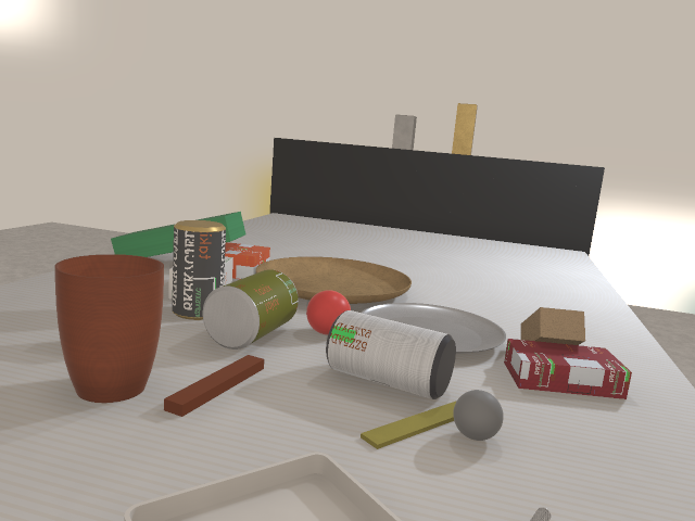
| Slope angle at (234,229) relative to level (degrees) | 74 |
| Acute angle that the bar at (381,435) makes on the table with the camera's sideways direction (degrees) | 39 |
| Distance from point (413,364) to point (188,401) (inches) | 8.2 |
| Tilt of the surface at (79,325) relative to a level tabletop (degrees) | 87 |
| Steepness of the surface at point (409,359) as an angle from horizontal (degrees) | 70 |
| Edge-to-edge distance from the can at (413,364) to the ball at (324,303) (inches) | 2.3 |
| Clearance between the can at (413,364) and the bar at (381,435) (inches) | 0.4 |
